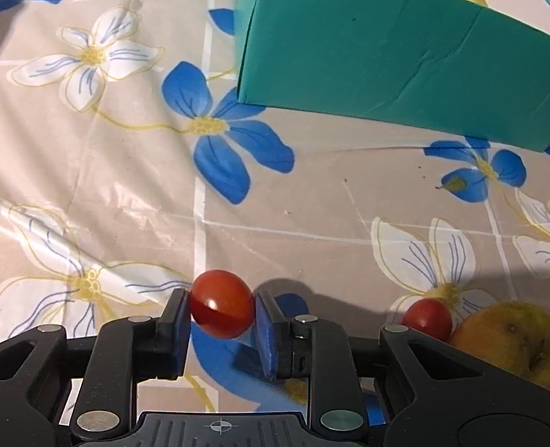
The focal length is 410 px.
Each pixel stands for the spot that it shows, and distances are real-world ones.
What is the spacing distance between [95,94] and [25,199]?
86 mm

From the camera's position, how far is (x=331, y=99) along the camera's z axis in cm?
25.7

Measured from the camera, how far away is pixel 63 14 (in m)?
0.270

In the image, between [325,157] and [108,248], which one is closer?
[108,248]

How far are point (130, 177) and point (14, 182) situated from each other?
0.068 meters

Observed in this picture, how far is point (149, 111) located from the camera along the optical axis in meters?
0.234

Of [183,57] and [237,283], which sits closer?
[237,283]

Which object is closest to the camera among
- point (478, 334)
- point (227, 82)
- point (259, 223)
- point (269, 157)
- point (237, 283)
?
point (237, 283)

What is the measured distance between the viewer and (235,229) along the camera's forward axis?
21.4 cm

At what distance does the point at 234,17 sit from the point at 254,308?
24.6 centimetres

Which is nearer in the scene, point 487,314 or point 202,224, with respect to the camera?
point 487,314

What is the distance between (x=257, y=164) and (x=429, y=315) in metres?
0.126

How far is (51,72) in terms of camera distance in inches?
9.37

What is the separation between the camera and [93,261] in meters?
0.186

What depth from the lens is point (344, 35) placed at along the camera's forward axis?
0.691 feet

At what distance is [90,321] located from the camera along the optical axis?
17.4cm

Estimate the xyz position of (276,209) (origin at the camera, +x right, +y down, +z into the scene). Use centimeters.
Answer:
(0.1, -0.8, 22.5)

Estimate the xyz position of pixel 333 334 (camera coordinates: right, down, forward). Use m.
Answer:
(0.015, 0.027, 0.097)

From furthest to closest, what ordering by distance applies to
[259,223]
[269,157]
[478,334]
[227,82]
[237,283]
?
[227,82] > [269,157] > [259,223] > [478,334] > [237,283]

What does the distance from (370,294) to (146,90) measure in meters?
0.180

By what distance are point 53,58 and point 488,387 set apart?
0.994ft

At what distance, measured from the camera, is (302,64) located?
0.752 feet

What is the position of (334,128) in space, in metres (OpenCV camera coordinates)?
(0.040, -0.062, 0.265)
